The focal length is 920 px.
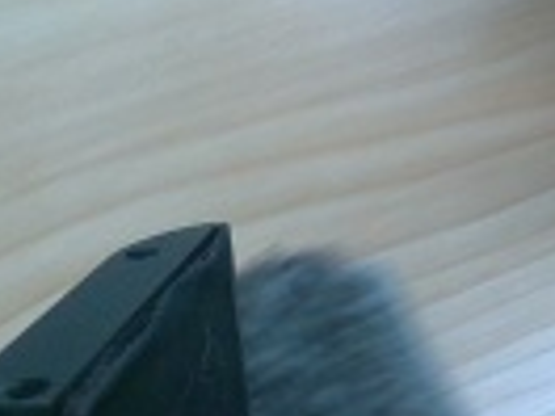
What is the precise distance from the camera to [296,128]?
0.665ft

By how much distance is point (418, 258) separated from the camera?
0.178 meters

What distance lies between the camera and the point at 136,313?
0.088 m

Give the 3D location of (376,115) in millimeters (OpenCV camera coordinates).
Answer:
(22, -20, 202)

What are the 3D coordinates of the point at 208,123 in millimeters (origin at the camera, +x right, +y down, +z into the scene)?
(-13, -17, 207)

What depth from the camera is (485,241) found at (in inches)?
6.99

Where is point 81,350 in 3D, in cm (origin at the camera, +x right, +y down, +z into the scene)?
(-1.6, 1.2, 8.1)

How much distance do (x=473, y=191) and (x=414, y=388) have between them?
4.6 centimetres

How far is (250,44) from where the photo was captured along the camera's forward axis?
0.220 meters

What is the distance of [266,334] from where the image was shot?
0.568 feet

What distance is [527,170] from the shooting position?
0.611 ft

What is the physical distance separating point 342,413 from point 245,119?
73mm

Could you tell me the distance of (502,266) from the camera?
17.3 centimetres

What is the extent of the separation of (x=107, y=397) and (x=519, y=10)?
16.6 centimetres

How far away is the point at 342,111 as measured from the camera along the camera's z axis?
204mm

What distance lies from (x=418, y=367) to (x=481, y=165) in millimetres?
49
